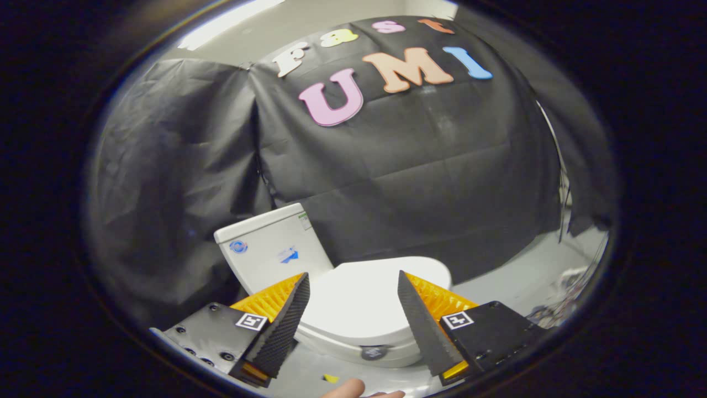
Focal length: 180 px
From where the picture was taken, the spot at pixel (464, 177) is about 61.4cm away.
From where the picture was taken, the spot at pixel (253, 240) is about 45.6cm away.
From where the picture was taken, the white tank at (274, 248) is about 49.7cm away.
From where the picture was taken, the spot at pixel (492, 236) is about 62.7cm away.
